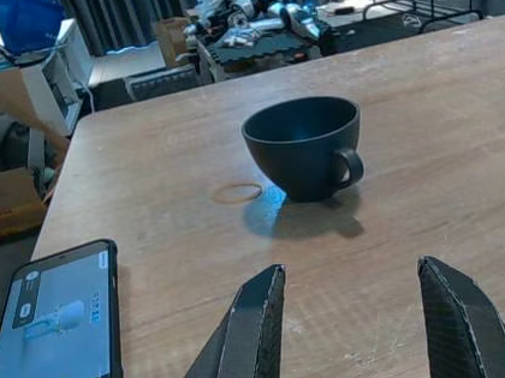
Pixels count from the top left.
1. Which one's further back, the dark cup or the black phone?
the dark cup
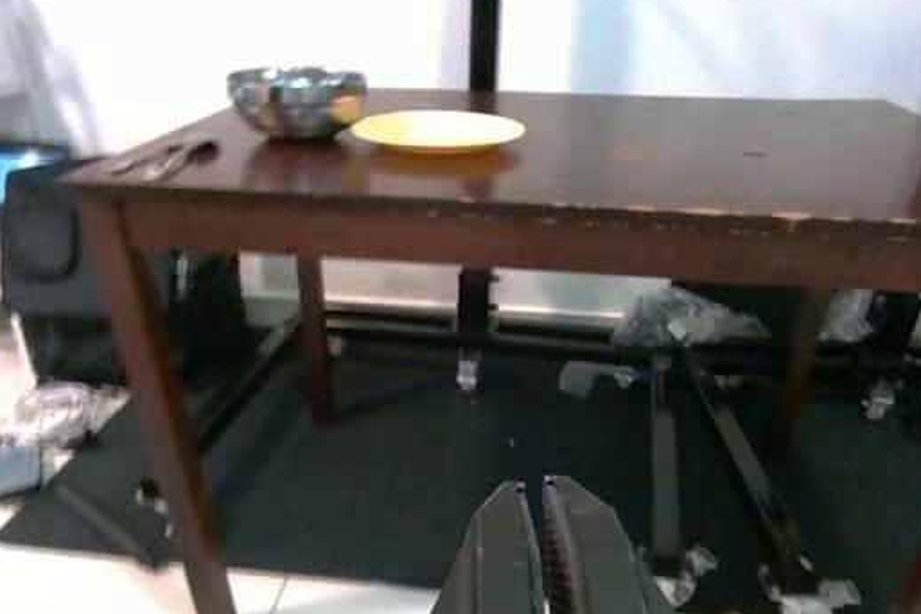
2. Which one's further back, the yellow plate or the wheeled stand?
the wheeled stand
